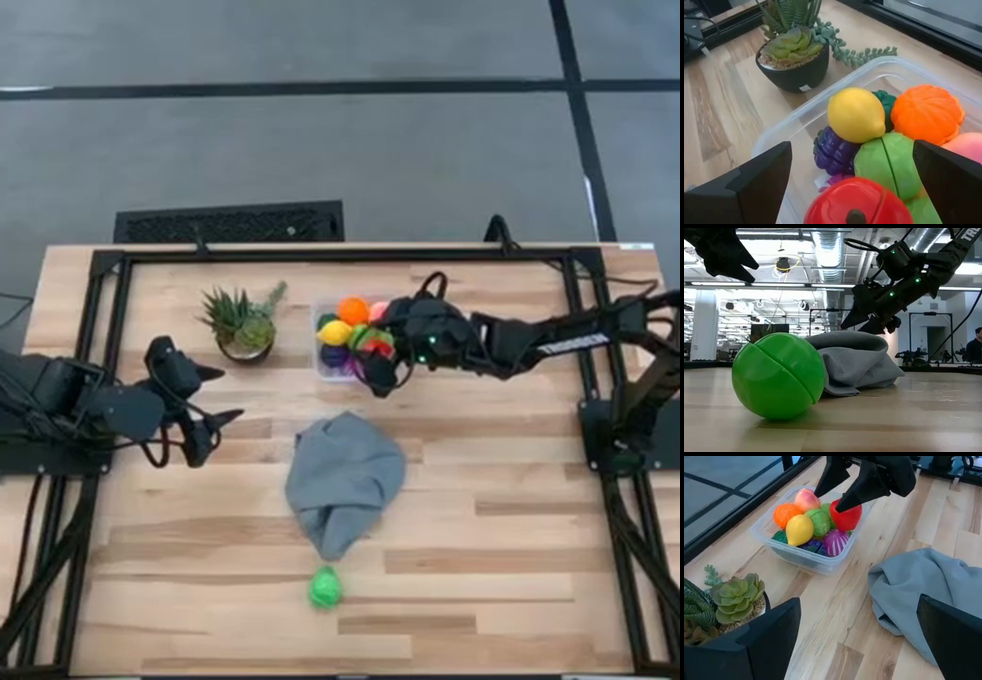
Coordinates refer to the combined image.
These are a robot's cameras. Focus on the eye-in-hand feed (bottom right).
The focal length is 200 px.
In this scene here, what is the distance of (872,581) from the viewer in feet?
1.12

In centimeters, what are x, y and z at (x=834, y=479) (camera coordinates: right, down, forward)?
(0.3, -15.1, 34.6)

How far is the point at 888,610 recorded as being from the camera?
281 millimetres

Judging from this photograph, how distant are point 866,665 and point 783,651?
22.0 centimetres

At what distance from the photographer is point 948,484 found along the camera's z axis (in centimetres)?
54.7

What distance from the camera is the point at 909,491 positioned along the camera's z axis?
0.27 meters

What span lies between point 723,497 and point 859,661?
2.24 m

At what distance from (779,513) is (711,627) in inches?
8.26

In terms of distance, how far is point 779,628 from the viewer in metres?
0.08

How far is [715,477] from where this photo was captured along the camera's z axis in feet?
7.46

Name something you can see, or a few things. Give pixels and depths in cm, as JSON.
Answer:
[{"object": "tupperware", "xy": [801, 558], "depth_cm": 31.5}]

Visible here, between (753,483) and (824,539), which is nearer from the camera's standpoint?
(824,539)

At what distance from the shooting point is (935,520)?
0.45 metres

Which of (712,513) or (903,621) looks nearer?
(903,621)

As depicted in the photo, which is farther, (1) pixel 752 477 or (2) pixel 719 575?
(1) pixel 752 477

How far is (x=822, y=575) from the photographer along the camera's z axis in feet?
1.19

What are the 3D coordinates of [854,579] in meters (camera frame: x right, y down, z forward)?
(0.038, 0.020, 0.356)

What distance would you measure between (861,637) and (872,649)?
2.3 cm
